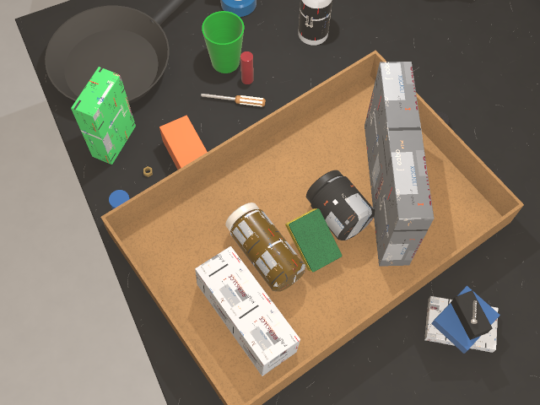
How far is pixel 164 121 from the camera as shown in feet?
4.52

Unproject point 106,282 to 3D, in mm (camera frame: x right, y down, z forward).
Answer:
(-438, 214, 1919)

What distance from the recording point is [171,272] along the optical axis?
48.89 inches

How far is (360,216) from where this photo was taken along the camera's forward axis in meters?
1.20

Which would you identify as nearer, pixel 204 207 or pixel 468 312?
pixel 468 312

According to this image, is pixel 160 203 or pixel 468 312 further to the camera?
pixel 160 203

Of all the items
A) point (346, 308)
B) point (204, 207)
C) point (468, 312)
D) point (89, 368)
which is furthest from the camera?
point (89, 368)

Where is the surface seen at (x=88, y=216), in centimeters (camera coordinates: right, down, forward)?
(-50.9, 3.9, 200.2)

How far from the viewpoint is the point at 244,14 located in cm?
147.9

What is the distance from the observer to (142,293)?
1.23 m

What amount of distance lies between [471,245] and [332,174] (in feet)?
0.87

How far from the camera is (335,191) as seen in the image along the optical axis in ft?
4.00

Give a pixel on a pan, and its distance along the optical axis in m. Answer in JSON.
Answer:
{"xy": [110, 48], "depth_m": 1.445}

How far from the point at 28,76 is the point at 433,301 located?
1.53 metres

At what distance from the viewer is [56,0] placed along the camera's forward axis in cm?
233.2

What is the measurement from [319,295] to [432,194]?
0.946 ft

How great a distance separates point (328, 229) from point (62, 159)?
3.679 ft
